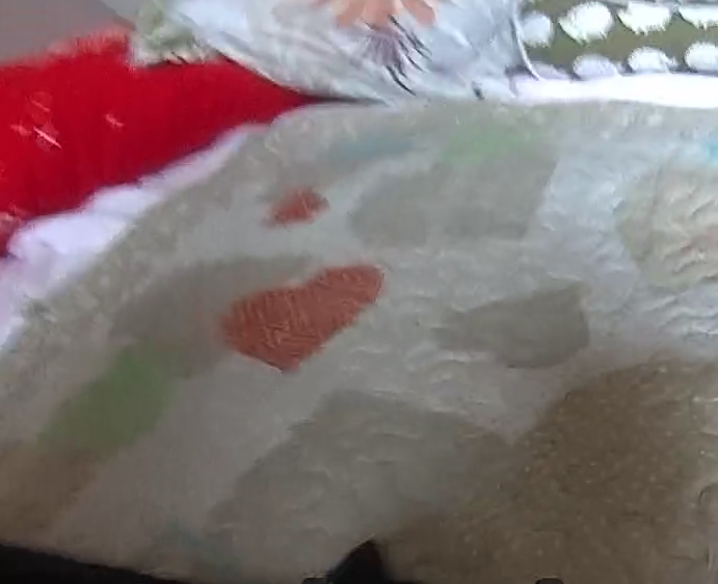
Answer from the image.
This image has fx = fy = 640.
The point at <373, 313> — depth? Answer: 31.4 cm
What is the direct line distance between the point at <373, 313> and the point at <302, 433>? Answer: 8.2 cm
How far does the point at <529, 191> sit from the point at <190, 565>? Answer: 27.3 cm
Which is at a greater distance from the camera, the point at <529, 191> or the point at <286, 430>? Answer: the point at <529, 191>
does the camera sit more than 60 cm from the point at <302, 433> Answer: no
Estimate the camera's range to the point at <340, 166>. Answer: 49.5 cm
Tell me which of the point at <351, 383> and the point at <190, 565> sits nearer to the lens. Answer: the point at <190, 565>
